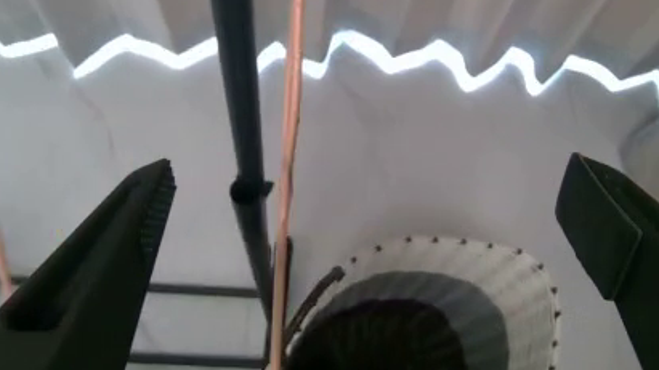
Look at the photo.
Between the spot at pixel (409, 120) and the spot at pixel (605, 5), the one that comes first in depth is the spot at pixel (605, 5).
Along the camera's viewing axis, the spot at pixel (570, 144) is 1.31 metres out.
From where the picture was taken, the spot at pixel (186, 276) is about 1.11 metres away.
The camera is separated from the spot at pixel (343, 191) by 1.22 metres.
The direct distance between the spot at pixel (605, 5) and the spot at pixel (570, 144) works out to 0.35 metres.
